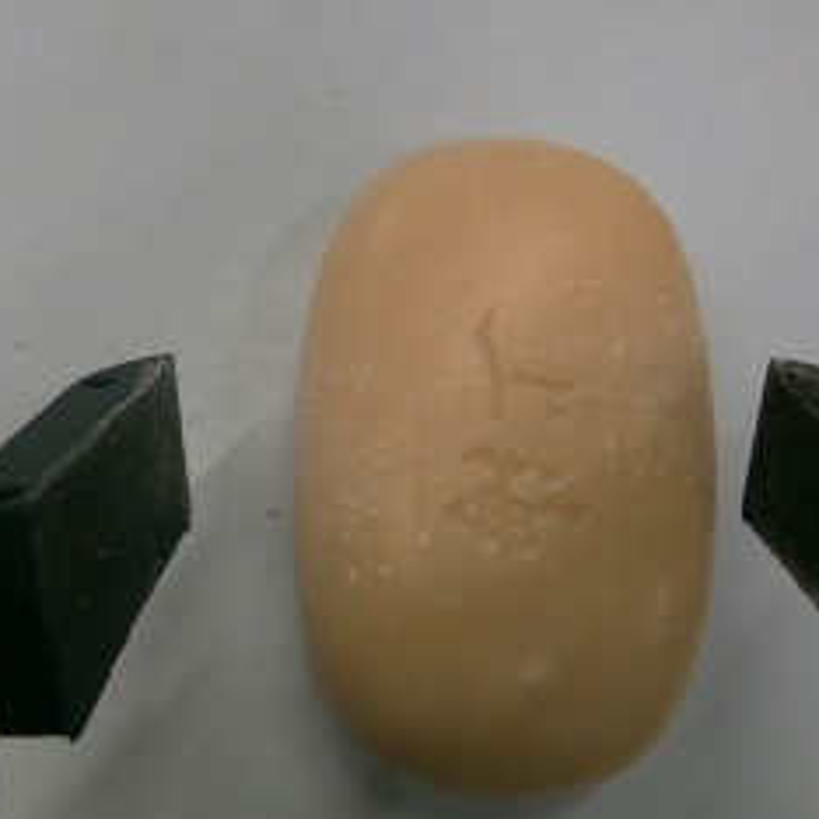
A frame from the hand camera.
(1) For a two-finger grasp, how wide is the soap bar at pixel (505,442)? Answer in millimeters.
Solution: Roughly 56 millimeters.
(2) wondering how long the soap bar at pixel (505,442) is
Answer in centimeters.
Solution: Roughly 9.1 centimeters.
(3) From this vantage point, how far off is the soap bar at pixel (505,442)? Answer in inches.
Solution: Roughly 3.9 inches.
